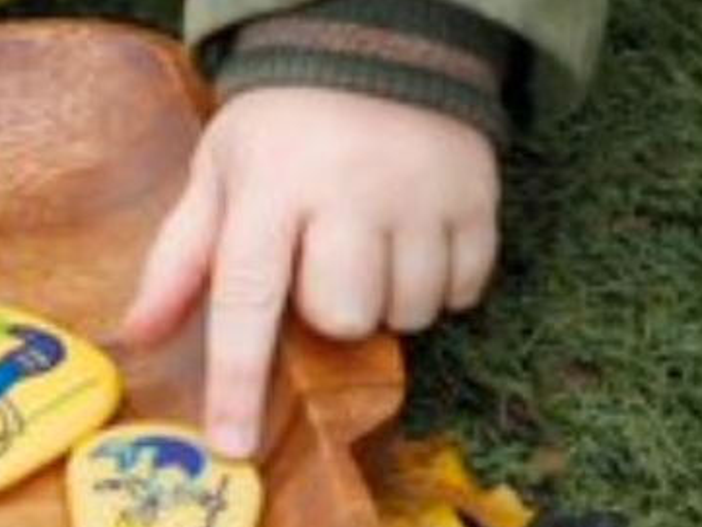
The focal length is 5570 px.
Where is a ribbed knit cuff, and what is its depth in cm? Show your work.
Location: (378, 51)
Edges: (230, 39), (510, 63)
Size in pixels = √((510 − 230)² + (63 − 39)²) = 281 px
Physical size ≈ 5.8 cm
Depth = focal length × physical size / size in pixels = 5570 × 5.8 / 281 = 115.0 cm
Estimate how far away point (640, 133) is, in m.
1.271
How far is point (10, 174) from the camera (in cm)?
122.3
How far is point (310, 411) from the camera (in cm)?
113.3
